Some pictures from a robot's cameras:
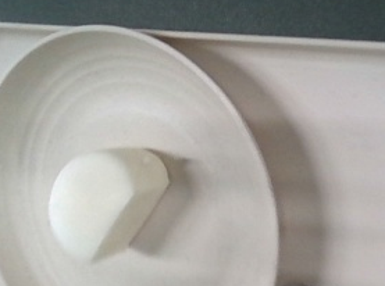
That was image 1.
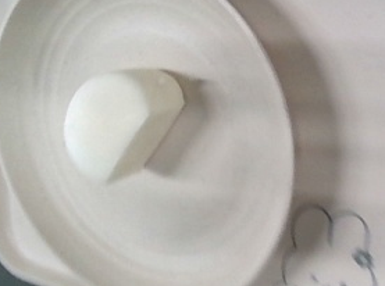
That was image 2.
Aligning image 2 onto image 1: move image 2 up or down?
Down
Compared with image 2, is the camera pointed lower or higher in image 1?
Higher
